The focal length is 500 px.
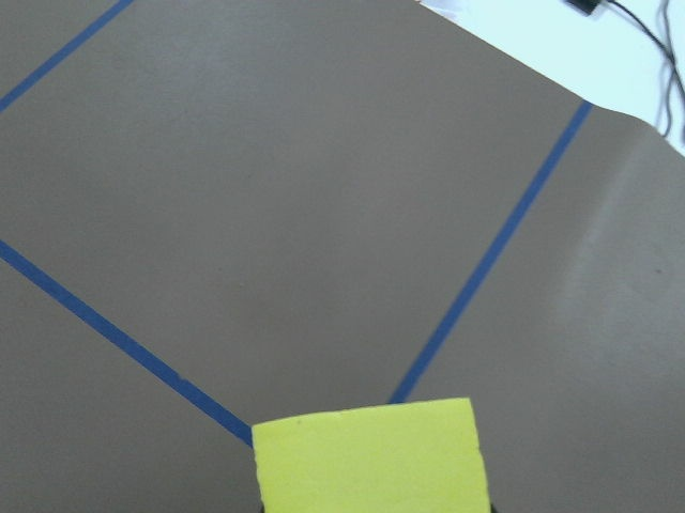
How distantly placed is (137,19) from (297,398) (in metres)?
0.375

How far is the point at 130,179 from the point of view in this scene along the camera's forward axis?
41.7 cm

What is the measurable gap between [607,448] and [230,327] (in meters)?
0.327

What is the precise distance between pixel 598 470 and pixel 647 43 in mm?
482

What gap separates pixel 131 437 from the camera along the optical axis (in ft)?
1.184

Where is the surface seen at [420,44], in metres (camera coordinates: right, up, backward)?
(0.078, 0.217, -0.502)

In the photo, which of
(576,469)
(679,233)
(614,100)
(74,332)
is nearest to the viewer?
(74,332)

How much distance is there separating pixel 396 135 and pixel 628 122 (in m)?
0.249

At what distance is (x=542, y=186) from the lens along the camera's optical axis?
1.563 feet

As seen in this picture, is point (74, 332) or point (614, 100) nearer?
point (74, 332)

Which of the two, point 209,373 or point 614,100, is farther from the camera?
point 614,100

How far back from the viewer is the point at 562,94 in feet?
1.674

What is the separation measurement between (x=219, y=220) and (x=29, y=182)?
15.5 centimetres

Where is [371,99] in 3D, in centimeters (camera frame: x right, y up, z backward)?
(2.8, 15.2, -47.5)

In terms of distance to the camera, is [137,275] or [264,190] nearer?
[137,275]

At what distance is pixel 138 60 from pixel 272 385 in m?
0.315

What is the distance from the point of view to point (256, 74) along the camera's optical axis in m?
0.464

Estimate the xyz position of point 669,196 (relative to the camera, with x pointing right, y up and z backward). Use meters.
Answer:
(0.327, 0.063, -0.495)

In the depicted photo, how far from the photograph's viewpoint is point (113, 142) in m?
0.424

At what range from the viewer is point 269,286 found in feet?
1.339

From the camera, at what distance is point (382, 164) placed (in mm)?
457

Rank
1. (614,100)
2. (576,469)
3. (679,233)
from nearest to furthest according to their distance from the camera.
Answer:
(576,469) → (679,233) → (614,100)

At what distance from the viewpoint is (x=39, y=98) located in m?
0.425
